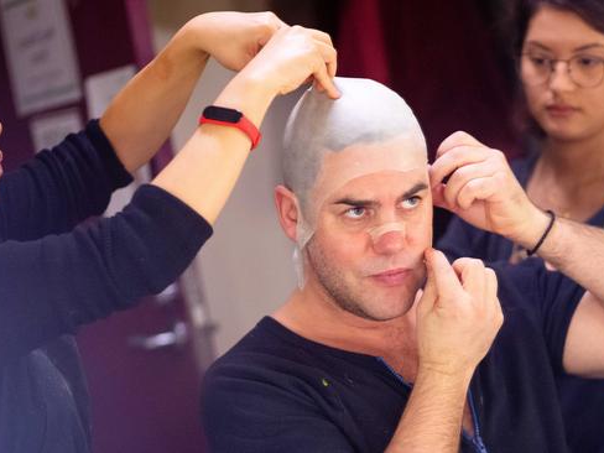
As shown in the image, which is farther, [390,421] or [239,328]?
[239,328]

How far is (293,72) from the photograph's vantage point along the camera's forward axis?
3.22ft

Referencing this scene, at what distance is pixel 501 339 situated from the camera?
1.23 meters

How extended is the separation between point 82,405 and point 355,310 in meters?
0.43

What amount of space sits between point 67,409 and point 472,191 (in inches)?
25.2

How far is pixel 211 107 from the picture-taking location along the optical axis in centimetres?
93

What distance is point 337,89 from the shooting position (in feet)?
3.72

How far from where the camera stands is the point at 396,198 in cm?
112

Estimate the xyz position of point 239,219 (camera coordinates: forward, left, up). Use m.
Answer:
(2.29, 0.18, 0.02)

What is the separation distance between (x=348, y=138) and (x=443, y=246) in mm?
577

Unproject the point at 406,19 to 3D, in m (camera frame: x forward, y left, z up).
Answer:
(1.93, -0.25, 0.50)

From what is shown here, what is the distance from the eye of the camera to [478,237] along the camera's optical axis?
163cm

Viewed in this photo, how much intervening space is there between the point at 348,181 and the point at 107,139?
0.41 m

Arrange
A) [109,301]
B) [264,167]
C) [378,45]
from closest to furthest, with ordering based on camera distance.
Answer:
[109,301] < [378,45] < [264,167]

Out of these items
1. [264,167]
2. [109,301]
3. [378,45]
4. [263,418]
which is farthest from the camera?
[264,167]

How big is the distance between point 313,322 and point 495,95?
1.00 meters

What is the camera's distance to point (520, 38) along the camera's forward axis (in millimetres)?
1716

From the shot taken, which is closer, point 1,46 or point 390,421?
point 390,421

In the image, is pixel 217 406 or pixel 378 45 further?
pixel 378 45

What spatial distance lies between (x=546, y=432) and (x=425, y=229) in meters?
0.35

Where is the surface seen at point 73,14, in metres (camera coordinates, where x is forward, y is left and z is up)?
(2.02, 0.58, 0.54)

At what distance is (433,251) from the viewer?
1.12 metres

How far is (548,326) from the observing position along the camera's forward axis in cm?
127
